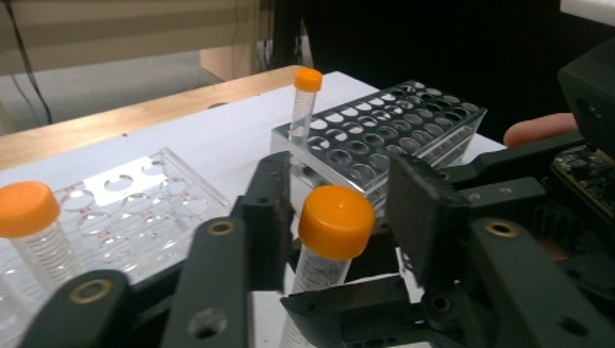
How far away from the viewer does the spot at (517, 279) sit?
0.053 metres
How far away does the spot at (102, 52) sit from the point where this was shot?
1.298 metres
Which object, the spot at (322, 161) or the spot at (25, 119), has more distance to the camera?
The spot at (25, 119)
